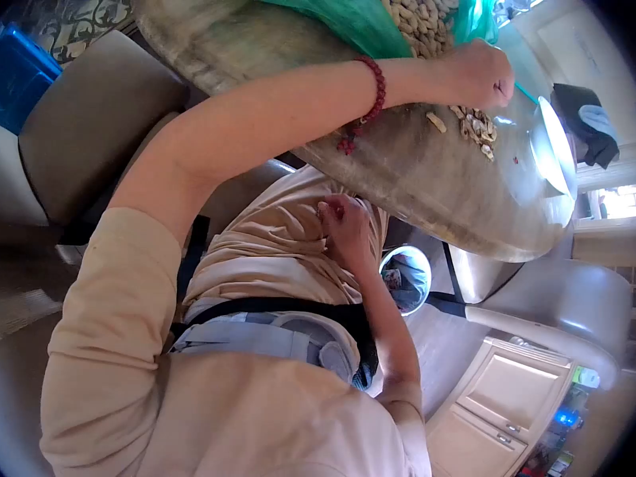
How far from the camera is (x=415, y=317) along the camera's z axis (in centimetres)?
110.6

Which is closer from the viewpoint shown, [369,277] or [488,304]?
[369,277]

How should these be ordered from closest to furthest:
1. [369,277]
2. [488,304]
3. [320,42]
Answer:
[320,42] < [369,277] < [488,304]

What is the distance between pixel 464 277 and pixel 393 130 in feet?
2.161

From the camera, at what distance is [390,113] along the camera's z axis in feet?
0.695

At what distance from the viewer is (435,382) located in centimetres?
112.6

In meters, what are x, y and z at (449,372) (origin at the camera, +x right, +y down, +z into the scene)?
(0.813, 0.791, 1.156)

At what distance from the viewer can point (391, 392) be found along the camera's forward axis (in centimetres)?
32.3

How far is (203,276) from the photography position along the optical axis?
35.2 centimetres

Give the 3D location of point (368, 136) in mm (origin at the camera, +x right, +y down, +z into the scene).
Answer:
(46, -90, 201)

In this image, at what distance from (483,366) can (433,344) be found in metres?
0.469

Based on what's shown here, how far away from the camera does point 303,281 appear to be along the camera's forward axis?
339 millimetres

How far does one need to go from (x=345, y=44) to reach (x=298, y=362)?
0.326 metres

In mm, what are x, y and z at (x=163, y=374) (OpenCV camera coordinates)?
(-106, 95, 125)

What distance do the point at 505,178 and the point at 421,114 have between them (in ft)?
0.551

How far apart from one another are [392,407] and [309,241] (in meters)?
0.309

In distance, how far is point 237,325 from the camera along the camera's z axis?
0.887 ft

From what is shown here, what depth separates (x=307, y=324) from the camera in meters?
0.296

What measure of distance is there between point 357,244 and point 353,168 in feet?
0.571

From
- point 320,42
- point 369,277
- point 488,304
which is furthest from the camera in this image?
point 488,304

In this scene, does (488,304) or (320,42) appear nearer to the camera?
(320,42)

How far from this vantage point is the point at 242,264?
350 millimetres
